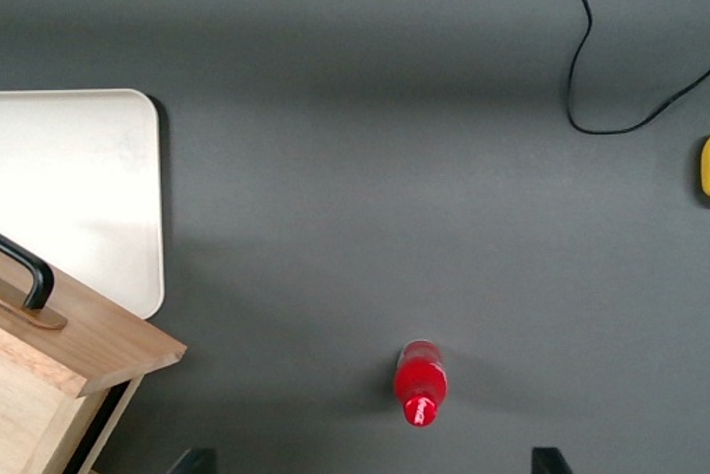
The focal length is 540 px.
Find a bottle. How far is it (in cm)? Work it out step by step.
Position in the image: (418, 384)
Edges: (395, 383), (446, 383)
Size in pixels = 446 - 395 = 51 px
Physical size ≈ 4.8 cm
Distance = focal length * physical size / size in pixels = 540 * 4.8 / 51 = 50.8 cm
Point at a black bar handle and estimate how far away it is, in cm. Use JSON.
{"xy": [43, 277], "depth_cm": 36.5}
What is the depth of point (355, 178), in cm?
61.8
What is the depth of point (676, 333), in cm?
62.4
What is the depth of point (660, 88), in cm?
60.5
